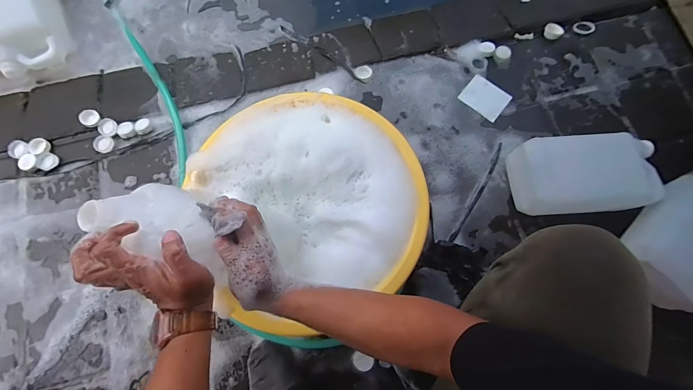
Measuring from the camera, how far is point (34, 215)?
0.793 m

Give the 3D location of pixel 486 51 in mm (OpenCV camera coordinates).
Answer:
(413, -423, 912)

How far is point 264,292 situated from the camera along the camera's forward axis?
39.8 cm

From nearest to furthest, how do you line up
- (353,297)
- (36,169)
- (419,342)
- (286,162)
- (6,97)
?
(419,342) → (353,297) → (286,162) → (36,169) → (6,97)

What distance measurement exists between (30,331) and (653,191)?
1508mm

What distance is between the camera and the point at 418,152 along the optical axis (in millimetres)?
842

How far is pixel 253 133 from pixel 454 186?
0.520 m

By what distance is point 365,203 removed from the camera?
2.086 feet

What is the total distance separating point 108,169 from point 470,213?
95.7cm

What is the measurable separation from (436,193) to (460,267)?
19.8cm

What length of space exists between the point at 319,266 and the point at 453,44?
2.511 ft

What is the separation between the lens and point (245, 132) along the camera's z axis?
2.149ft

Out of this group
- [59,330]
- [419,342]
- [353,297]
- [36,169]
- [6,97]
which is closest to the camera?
[419,342]

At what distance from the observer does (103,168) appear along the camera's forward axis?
81.8cm

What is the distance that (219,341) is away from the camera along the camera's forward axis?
71.2 cm

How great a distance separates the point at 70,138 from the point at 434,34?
3.524 ft

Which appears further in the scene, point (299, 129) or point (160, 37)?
point (160, 37)

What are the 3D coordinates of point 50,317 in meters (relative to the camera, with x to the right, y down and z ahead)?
(-0.706, 0.291, 0.737)

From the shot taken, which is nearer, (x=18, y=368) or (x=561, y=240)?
(x=561, y=240)

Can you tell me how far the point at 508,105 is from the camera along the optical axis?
2.893ft

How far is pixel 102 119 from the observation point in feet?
2.765

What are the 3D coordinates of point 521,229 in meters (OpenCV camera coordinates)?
(0.450, 0.090, 0.798)
